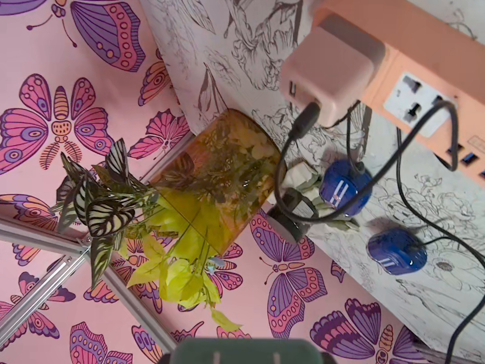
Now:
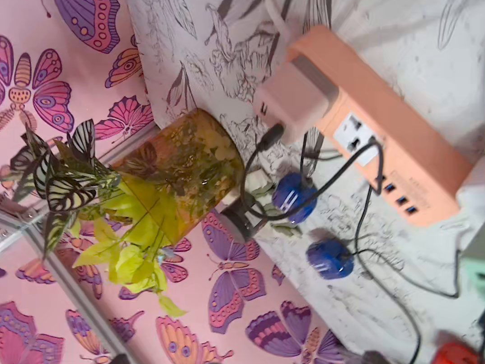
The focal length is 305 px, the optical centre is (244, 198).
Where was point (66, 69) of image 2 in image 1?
[99, 95]
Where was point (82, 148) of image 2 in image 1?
[118, 168]
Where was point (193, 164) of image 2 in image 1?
[231, 168]
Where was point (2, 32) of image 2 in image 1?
[35, 70]
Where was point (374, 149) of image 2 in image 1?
[442, 114]
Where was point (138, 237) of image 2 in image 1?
[184, 251]
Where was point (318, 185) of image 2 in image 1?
[372, 169]
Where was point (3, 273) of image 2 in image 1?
[73, 296]
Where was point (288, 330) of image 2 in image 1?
[356, 330]
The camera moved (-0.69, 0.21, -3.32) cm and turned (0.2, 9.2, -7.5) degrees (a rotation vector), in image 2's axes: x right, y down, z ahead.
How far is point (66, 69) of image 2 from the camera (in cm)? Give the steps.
Match in image 1: (99, 95)
Lens distortion: small, but non-square pixels can throw off triangulation
Estimated depth ≈ 53.1 cm
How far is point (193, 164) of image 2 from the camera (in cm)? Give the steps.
Match in image 1: (231, 168)
Lens distortion: small
With the camera's turn undone = (231, 168) rotated by (-0.2, -9.2, 7.5) degrees = (185, 164)
Shift in x = 185 − 193 = -8 px, too small to triangulate
Estimated depth ≈ 46.4 cm
